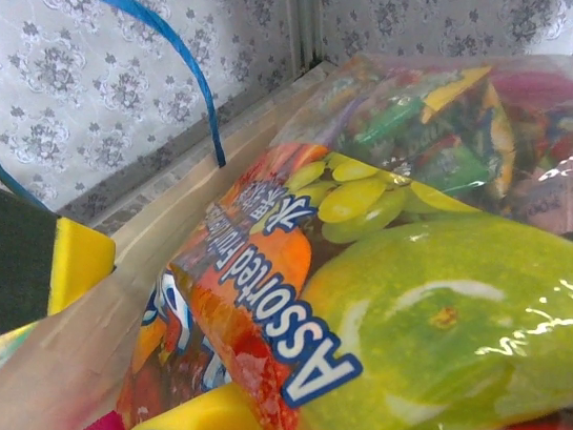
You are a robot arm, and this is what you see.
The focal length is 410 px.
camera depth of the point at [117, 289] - 0.18 m
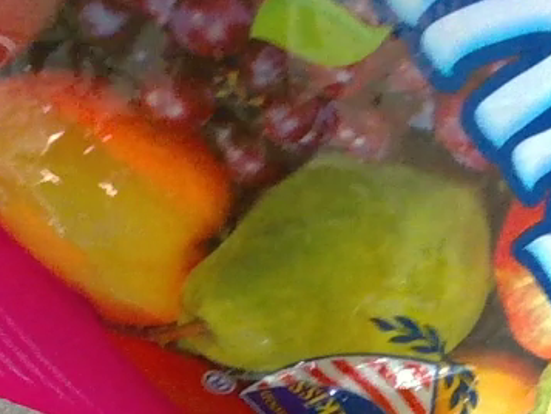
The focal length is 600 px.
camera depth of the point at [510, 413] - 0.10 m
